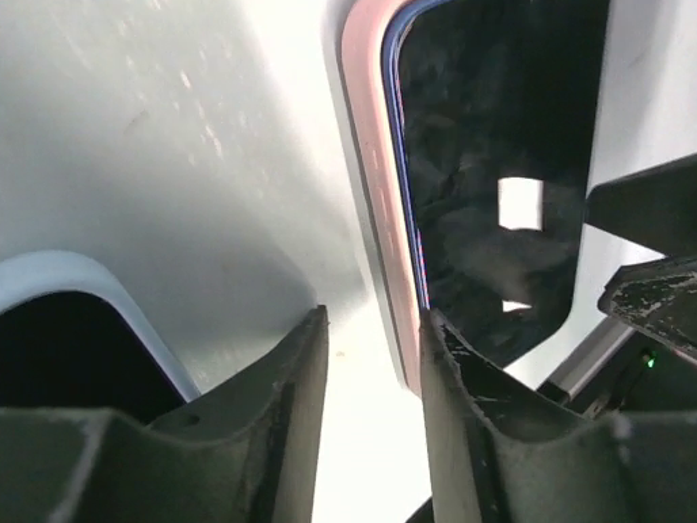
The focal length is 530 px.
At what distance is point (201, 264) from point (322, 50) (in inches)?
2.14

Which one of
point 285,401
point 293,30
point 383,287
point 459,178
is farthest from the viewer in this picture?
point 383,287

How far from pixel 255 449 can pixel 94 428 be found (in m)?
0.03

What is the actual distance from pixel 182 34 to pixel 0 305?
55 mm

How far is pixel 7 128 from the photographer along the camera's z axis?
0.285ft

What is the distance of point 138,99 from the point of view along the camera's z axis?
9.7cm

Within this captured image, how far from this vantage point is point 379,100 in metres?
0.12

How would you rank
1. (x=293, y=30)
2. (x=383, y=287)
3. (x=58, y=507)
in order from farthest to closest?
1. (x=383, y=287)
2. (x=293, y=30)
3. (x=58, y=507)

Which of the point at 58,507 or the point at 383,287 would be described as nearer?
the point at 58,507

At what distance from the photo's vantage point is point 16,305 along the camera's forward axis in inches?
3.49

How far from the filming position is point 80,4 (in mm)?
86

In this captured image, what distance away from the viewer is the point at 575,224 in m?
0.19

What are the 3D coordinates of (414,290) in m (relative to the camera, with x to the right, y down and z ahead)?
(0.019, 0.009, 0.155)

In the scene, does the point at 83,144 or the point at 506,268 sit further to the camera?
the point at 506,268

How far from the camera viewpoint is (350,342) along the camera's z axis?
16.6cm

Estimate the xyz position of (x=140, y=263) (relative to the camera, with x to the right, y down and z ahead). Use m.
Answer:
(-0.043, 0.000, 0.111)

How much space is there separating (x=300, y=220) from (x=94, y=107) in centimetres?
5.3

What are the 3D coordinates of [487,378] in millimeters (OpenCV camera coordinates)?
(25, 21, 92)

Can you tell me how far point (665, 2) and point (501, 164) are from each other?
119 mm

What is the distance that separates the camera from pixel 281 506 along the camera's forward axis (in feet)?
0.24

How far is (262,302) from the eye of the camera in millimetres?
137

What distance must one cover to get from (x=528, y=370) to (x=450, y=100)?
187mm

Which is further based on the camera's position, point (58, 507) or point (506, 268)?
point (506, 268)
